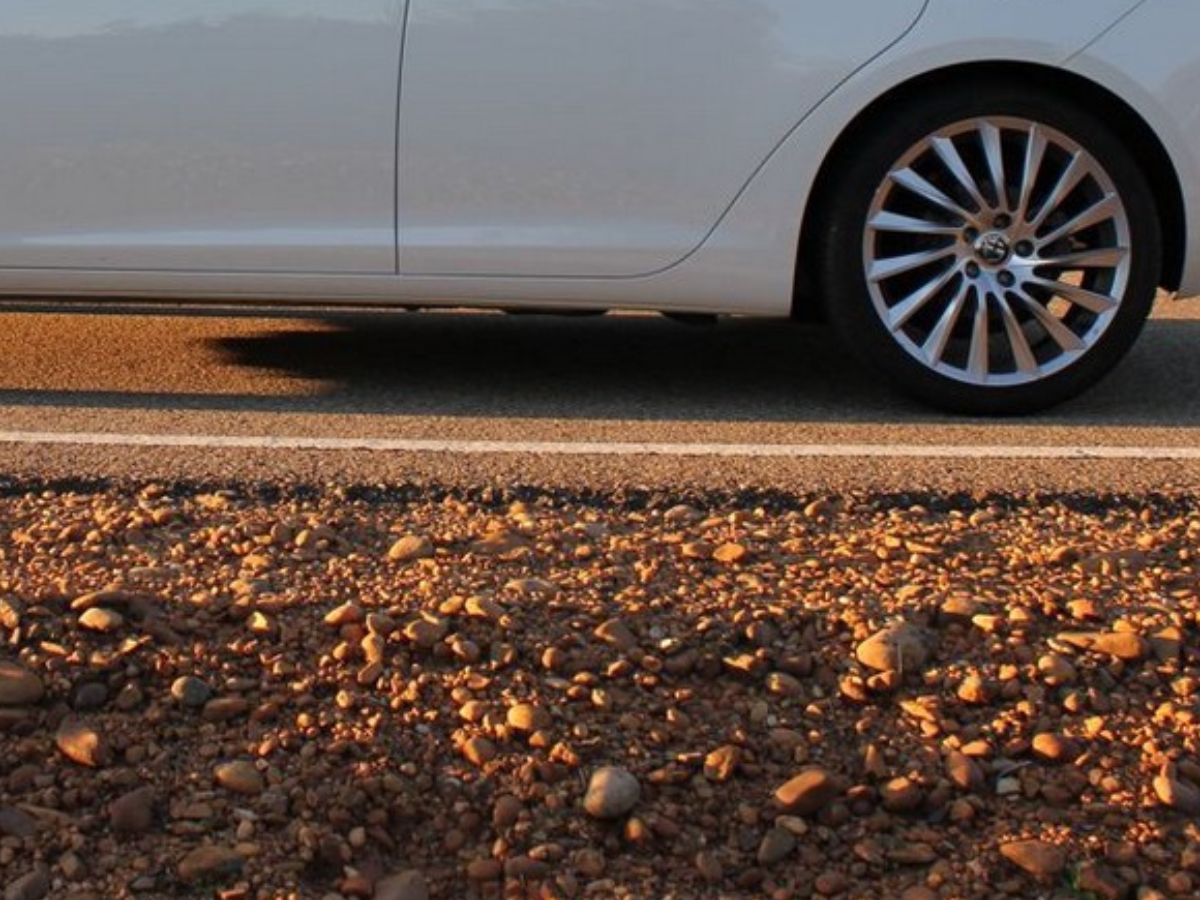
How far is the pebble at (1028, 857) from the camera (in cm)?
305.1
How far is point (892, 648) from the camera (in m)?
3.49
